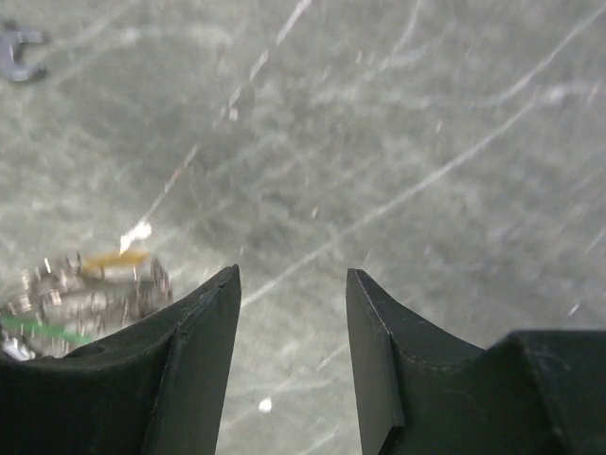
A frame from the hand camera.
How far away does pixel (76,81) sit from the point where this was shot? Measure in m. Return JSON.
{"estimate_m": 0.364}
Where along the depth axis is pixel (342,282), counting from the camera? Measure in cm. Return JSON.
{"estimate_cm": 33.9}
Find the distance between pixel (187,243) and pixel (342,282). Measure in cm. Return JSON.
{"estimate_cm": 13.3}
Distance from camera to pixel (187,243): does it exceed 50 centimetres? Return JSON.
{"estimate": false}
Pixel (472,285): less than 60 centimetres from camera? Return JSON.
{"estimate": true}
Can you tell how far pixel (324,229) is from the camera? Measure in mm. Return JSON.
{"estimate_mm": 344}
